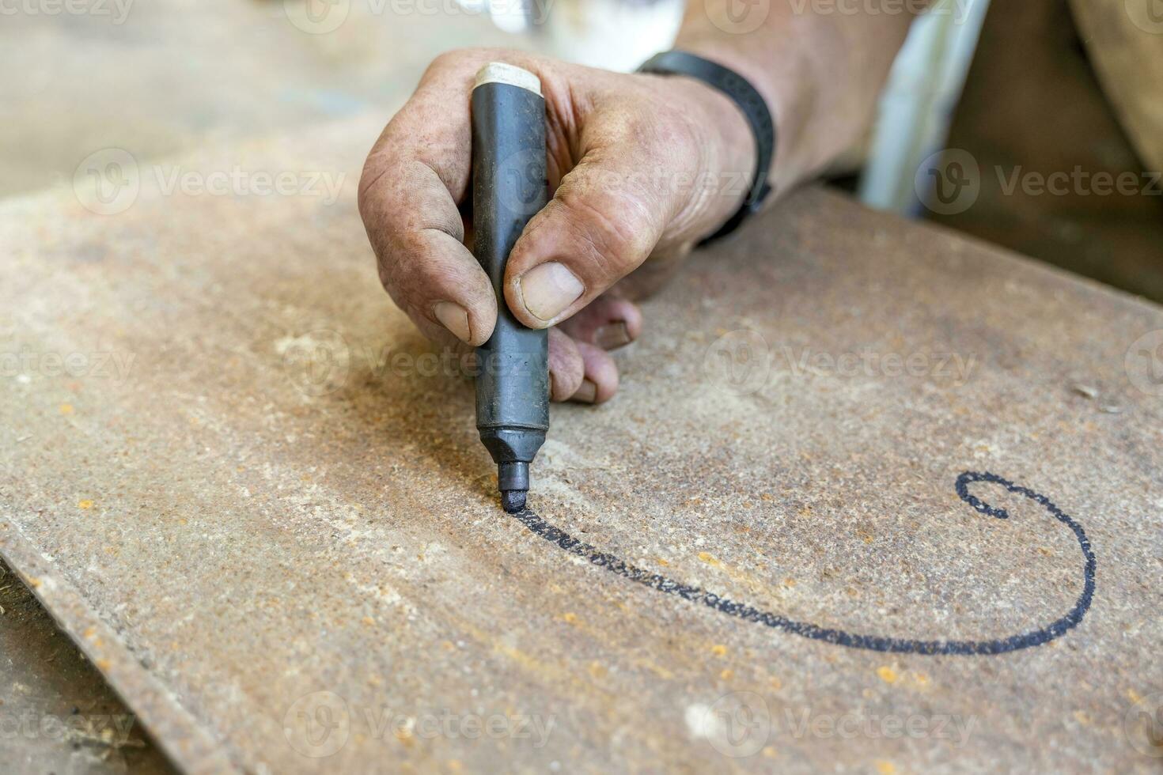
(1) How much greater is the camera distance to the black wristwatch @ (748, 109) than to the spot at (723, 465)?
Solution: 69 mm
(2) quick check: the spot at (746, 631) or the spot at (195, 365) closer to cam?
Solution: the spot at (746, 631)
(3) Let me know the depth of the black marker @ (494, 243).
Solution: 298 mm
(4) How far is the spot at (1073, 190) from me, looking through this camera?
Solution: 515 mm
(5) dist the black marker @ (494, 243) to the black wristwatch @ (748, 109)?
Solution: 123 mm
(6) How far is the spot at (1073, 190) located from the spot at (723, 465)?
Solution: 286 mm
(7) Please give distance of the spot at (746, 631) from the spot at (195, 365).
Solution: 175 mm
